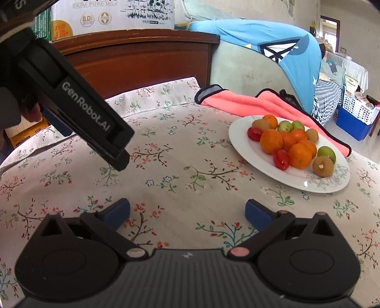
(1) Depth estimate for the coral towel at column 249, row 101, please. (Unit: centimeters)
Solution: 33 cm
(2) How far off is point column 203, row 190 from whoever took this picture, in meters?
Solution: 0.17 m
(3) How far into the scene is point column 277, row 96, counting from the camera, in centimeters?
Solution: 32 cm
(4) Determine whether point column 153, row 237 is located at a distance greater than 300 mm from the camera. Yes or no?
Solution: no
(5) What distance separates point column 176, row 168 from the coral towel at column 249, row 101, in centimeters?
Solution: 23 cm
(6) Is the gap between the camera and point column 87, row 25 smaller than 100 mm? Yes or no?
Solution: no
